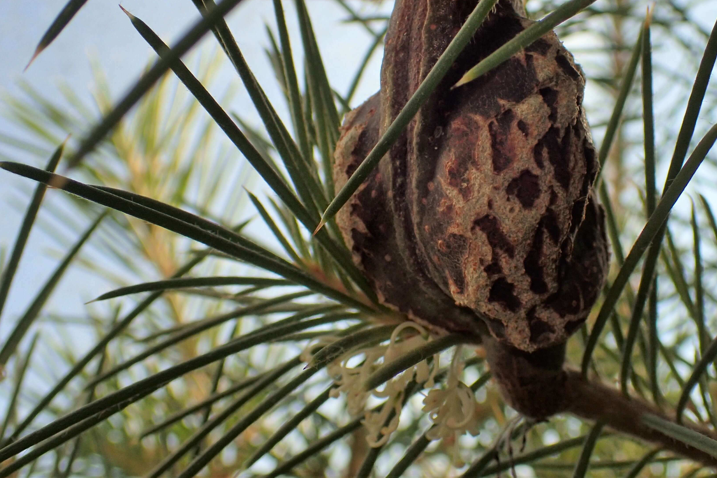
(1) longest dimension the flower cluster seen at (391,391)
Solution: That's around 1.2 cm.
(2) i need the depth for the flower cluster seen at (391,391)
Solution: About 7.0 cm.
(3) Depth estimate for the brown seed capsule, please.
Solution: I'd say 5.6 cm.
